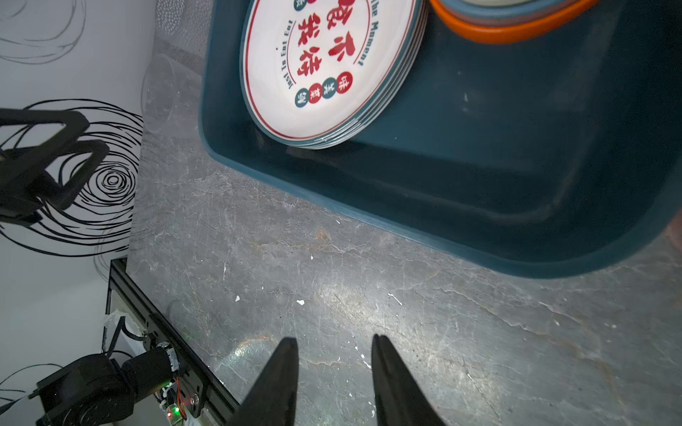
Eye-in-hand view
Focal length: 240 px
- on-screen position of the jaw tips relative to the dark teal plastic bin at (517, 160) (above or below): below
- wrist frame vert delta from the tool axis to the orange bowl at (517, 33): up by 111 millimetres
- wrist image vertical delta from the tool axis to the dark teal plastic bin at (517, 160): up by 40 millimetres
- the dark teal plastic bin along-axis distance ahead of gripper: 109 millimetres
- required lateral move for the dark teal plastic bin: right
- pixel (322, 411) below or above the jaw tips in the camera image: below
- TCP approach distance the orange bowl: 100 millimetres
